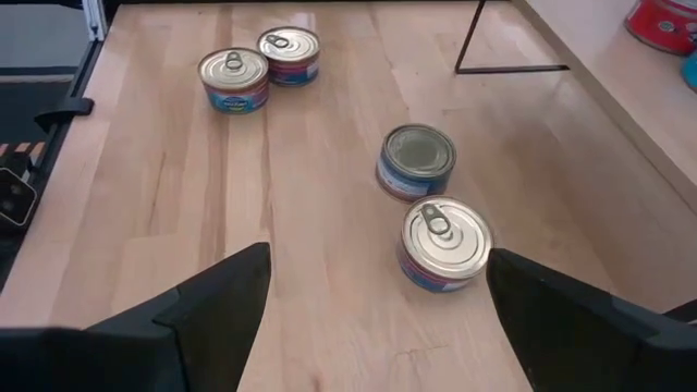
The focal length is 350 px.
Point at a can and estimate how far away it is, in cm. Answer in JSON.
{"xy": [233, 69], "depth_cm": 43.9}
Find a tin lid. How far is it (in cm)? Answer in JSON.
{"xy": [447, 233], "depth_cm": 32.1}
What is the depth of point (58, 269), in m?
0.315
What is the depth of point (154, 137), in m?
0.418
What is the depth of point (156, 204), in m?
0.363
